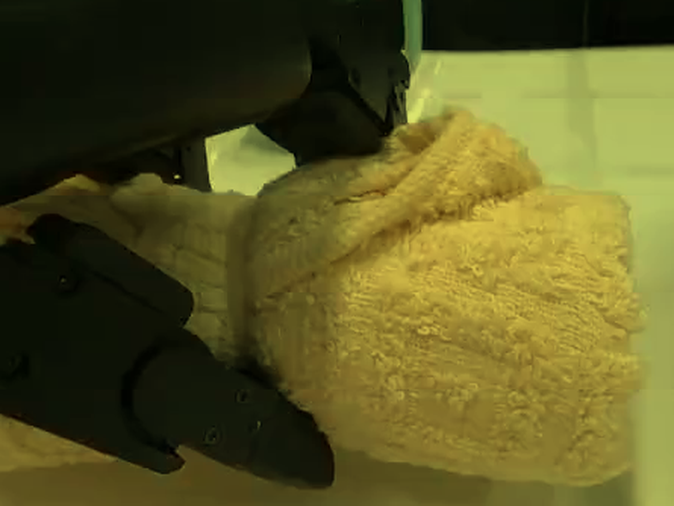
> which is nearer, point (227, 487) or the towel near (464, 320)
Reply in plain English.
Should be the towel near (464, 320).
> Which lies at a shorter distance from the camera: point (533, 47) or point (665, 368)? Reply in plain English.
Going with point (665, 368).
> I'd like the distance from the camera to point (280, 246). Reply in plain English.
0.113 m.
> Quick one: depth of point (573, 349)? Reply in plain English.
Roughly 0.104 m.
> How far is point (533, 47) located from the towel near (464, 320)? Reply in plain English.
Just about 0.766 m.
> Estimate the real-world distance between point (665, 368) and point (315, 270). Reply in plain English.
I get 0.108 m.
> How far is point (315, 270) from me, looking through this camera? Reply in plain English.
0.111 m, roughly.
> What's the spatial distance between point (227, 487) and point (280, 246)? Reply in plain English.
They're about 0.070 m apart.
